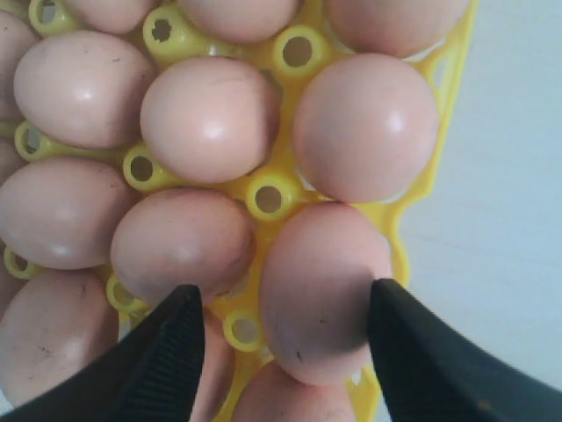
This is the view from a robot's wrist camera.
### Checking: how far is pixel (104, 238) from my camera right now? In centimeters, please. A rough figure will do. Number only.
15

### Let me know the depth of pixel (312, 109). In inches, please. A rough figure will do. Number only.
5

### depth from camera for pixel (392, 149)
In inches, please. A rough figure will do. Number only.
4

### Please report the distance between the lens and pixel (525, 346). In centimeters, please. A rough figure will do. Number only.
18

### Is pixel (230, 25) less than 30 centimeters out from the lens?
Yes

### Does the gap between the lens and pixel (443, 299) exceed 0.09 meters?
Yes

